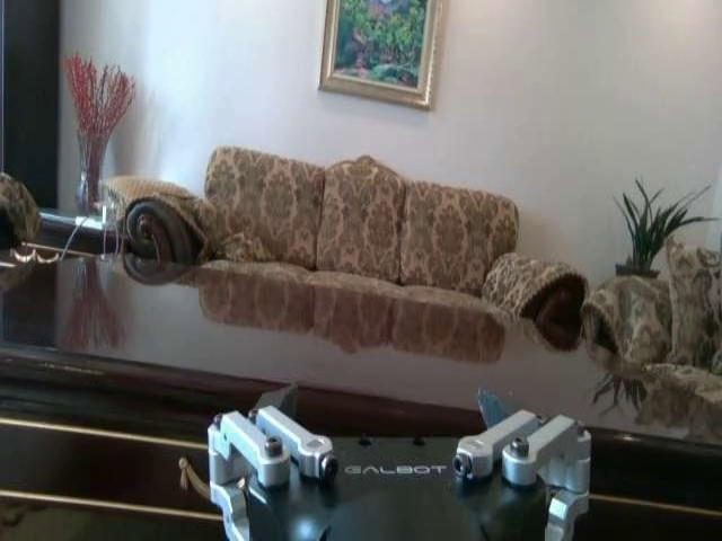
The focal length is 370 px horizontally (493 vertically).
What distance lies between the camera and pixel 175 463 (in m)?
0.613

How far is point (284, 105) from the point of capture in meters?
2.608

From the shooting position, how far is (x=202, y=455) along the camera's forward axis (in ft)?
2.012

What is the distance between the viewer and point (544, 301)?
179.6 cm

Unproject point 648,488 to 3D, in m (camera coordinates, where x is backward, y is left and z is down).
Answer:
(-0.644, -0.501, 0.282)

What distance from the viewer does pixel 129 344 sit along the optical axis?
621 millimetres

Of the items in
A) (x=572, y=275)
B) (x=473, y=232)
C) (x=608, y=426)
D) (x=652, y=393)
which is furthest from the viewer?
(x=473, y=232)

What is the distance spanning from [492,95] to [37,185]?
3141mm

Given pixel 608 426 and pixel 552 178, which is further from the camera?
pixel 552 178

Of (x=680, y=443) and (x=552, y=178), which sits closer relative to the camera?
(x=680, y=443)

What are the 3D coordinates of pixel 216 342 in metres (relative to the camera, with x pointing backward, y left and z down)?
(-0.700, 0.284, 0.095)

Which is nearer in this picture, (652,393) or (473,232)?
(652,393)

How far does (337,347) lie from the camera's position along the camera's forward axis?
0.769m

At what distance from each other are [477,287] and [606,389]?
1564mm

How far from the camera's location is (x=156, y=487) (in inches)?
24.51

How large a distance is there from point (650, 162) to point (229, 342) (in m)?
3.174

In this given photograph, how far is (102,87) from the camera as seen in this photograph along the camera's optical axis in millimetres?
2486

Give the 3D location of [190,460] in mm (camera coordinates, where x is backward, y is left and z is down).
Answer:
(-613, 293, 232)

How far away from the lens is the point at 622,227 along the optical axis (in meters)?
2.720

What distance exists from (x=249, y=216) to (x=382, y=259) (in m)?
0.862

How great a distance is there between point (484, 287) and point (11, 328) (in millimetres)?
2175

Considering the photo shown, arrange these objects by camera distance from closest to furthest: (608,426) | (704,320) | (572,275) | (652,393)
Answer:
(608,426), (652,393), (704,320), (572,275)

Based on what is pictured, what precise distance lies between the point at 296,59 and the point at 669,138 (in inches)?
108.45
